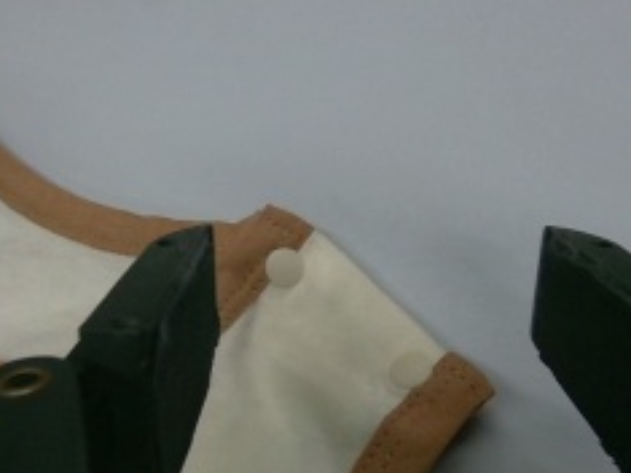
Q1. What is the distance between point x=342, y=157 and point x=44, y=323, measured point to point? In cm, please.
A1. 8.8 centimeters

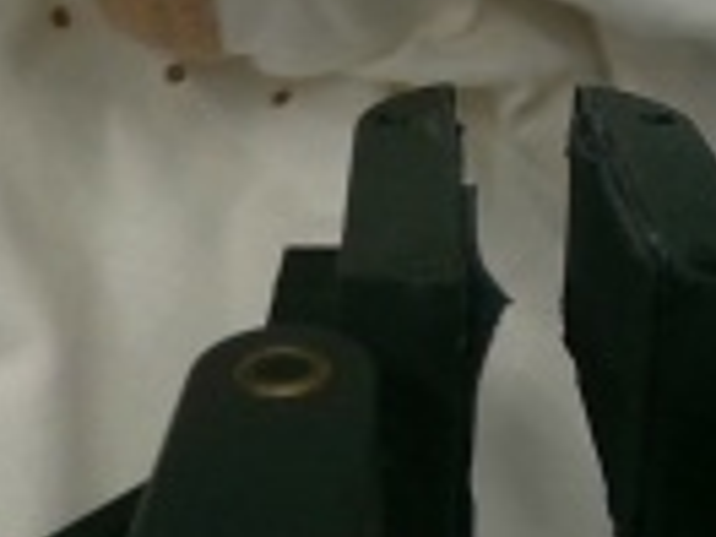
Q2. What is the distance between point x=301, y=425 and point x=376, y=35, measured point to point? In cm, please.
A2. 6.3 centimeters

